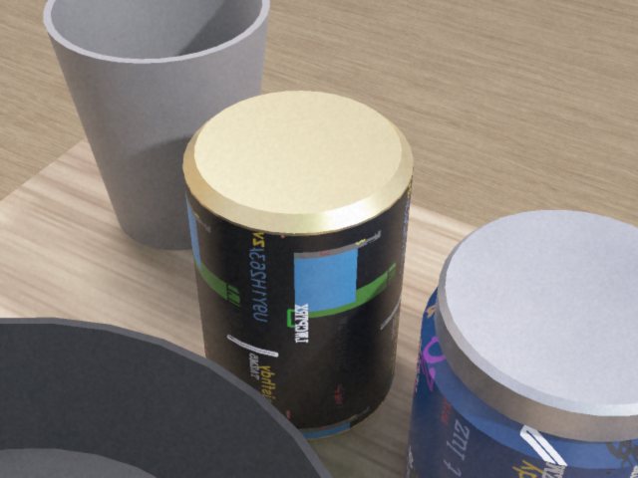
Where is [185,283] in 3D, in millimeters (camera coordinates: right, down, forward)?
(-59, 20, 398)

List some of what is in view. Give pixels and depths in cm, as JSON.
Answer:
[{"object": "cup", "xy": [155, 95], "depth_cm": 34.4}]

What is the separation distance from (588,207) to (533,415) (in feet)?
4.116

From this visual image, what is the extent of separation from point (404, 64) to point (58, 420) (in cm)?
150.3

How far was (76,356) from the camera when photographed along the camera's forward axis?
1.050 ft

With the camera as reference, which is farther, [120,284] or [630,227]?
[120,284]

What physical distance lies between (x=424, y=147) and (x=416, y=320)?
1.188m

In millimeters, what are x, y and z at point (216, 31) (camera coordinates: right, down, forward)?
(-47, -95, 411)

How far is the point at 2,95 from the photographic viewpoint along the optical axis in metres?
1.663

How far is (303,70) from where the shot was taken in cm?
173.2

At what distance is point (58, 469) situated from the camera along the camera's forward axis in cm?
32.2

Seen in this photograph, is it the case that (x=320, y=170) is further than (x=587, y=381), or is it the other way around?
(x=320, y=170)

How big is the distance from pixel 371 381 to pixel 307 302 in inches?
2.27

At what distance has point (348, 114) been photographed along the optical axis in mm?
302

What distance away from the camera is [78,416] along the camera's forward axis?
1.065 ft

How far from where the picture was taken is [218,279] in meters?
0.290

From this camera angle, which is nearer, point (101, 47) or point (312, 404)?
point (312, 404)

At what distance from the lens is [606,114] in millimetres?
1625
